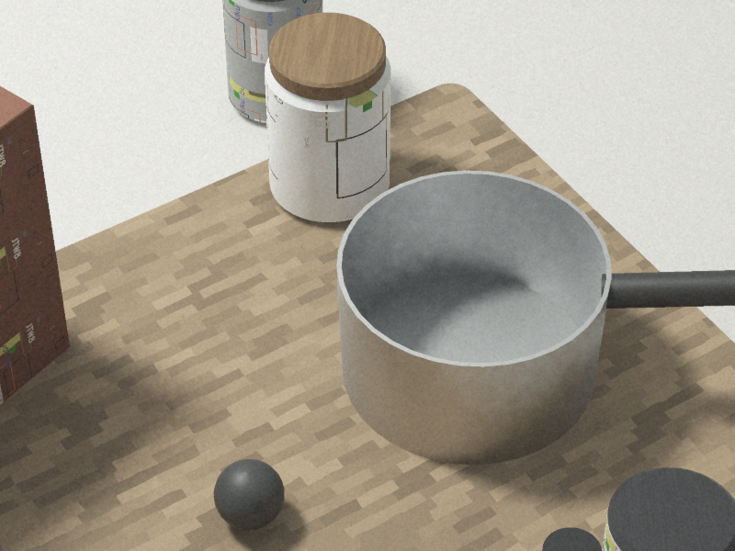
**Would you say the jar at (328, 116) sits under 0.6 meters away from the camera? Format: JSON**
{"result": false}

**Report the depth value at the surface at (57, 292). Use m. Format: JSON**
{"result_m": 1.3}

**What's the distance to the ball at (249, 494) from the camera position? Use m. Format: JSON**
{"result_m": 1.2}

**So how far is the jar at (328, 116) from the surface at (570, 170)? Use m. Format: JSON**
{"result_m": 0.2}

